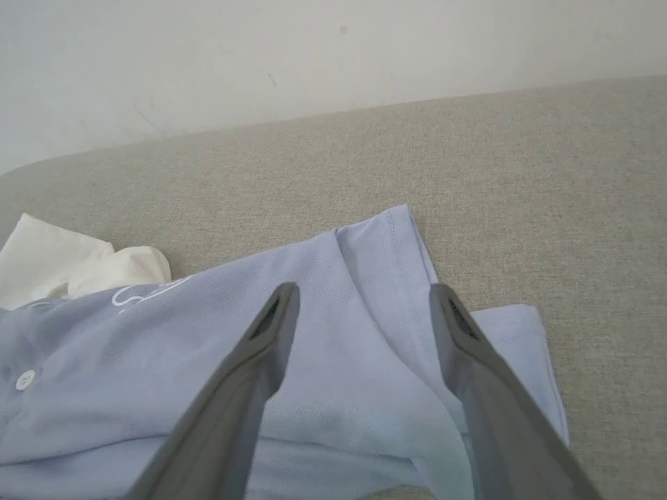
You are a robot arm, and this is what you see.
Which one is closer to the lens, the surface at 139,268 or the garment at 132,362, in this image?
the garment at 132,362
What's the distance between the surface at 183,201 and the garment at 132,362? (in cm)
17.4 cm
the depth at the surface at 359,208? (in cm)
25.5 cm
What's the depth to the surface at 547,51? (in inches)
15.6 in
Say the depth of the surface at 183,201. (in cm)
32.5 cm
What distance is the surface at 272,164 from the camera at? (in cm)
33.3 cm
